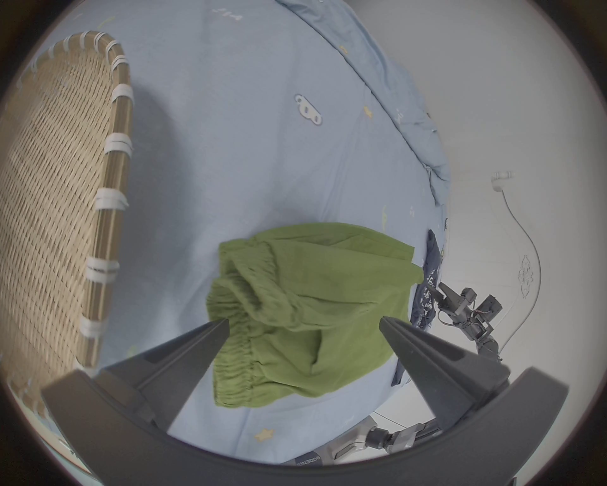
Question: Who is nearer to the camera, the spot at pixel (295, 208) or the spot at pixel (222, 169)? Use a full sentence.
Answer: Of the two, the spot at pixel (295, 208) and the spot at pixel (222, 169), the one nearest the camera is the spot at pixel (222, 169).

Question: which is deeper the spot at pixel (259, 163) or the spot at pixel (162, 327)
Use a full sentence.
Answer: Comparing the spot at pixel (162, 327) and the spot at pixel (259, 163), the more distant object is the spot at pixel (259, 163).

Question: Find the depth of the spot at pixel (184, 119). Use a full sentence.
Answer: The spot at pixel (184, 119) sits 10.5 centimeters from the camera.

